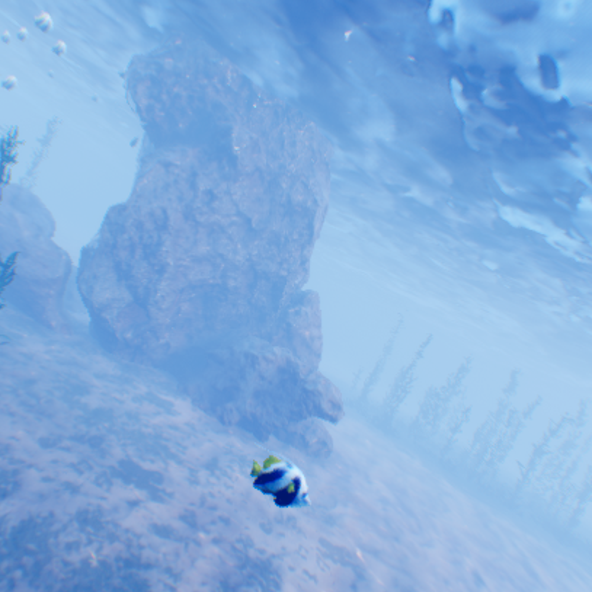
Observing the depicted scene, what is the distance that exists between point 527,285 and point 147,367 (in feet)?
75.7

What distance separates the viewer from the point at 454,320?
61211mm

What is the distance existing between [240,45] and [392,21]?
7553mm

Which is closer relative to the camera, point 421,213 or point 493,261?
point 421,213

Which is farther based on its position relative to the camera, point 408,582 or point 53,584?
point 408,582

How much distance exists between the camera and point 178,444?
13083 mm

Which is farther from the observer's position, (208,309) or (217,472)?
(208,309)

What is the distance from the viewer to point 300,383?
17.3 metres

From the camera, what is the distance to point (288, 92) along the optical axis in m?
19.5

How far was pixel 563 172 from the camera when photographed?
14.9 meters

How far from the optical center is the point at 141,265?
58.1ft

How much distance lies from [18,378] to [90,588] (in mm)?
6903

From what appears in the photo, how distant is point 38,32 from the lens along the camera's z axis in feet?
98.0

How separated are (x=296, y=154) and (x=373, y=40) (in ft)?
26.4

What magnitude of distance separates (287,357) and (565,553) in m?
19.7

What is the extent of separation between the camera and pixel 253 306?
20895 millimetres

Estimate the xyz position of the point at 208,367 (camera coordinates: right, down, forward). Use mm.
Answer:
(-3553, 2870, 18750)

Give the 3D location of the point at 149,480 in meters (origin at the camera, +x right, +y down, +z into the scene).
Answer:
(-3.34, 4.18, 10.49)

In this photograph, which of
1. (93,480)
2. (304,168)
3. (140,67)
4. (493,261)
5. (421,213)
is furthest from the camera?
(493,261)

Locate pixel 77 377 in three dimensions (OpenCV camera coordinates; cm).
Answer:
(-664, 247, 1403)

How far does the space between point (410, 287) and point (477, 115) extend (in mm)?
39541

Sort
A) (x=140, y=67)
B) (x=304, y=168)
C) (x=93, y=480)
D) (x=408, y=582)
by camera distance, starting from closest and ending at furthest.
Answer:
1. (x=93, y=480)
2. (x=408, y=582)
3. (x=140, y=67)
4. (x=304, y=168)

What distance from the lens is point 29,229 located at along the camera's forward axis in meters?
18.6
